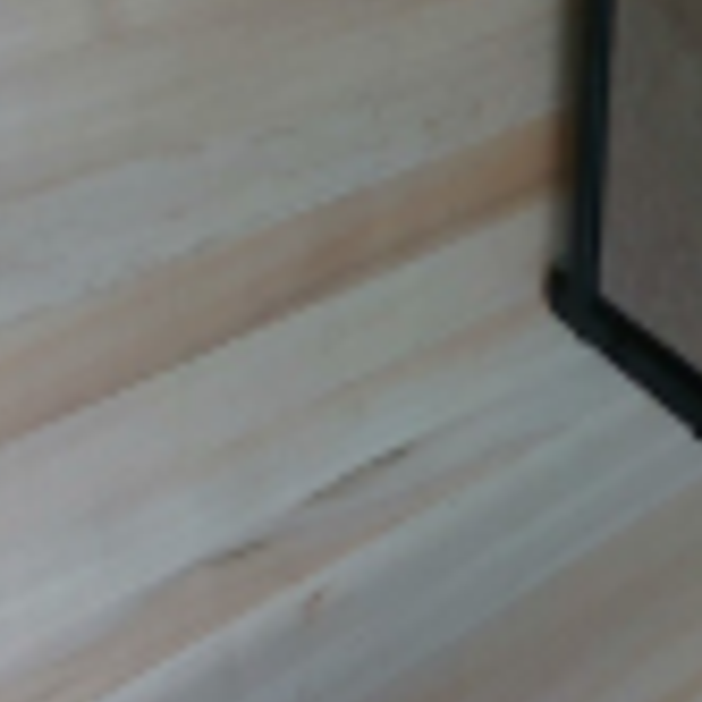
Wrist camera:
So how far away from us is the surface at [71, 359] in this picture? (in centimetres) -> 42.9 centimetres
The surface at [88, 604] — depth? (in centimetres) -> 46.2 centimetres
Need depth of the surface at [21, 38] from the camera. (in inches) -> 15.2 inches
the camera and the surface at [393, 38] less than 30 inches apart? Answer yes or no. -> yes
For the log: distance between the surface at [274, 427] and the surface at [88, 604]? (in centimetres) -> 10.1 centimetres
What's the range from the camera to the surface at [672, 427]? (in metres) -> 0.633 metres
